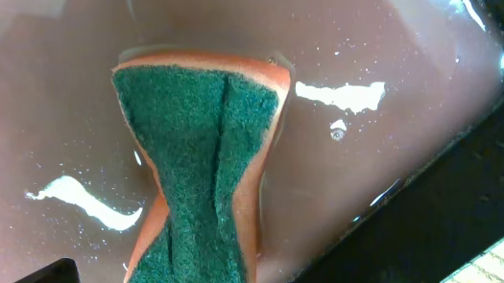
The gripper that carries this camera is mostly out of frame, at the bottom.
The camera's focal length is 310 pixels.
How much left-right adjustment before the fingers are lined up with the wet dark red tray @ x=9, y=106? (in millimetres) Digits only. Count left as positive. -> 78
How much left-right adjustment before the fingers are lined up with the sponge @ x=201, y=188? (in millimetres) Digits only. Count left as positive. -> 8
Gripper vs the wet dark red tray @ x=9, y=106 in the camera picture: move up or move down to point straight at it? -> up
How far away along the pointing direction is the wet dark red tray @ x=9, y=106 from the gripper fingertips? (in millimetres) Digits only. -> 37
